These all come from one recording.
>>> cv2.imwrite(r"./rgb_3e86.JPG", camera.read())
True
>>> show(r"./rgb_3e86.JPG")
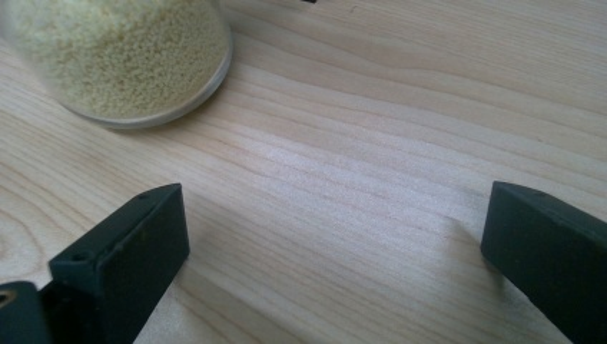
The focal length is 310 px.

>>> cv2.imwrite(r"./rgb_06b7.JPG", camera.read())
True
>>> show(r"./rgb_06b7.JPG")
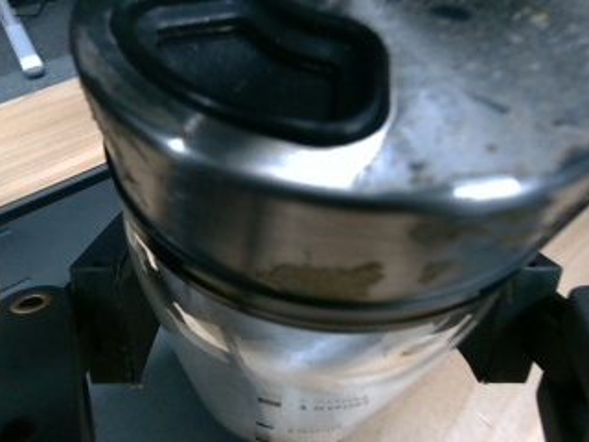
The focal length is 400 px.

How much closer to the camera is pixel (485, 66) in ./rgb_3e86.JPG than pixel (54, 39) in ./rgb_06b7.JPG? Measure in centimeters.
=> 144.2 centimeters
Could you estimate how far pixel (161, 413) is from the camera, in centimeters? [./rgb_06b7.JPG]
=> 15.7 centimeters
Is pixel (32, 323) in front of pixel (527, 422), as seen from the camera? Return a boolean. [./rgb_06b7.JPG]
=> true
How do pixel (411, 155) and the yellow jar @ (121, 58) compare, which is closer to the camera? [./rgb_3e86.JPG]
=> the yellow jar @ (121, 58)
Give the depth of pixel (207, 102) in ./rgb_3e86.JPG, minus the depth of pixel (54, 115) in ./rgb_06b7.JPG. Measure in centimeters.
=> -11.3 centimeters
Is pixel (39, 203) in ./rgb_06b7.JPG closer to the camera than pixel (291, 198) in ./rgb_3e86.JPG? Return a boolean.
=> false
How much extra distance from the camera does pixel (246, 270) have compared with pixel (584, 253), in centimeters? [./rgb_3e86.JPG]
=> 5.6 centimeters
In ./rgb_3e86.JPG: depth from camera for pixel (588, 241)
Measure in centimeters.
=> 6.2 centimeters
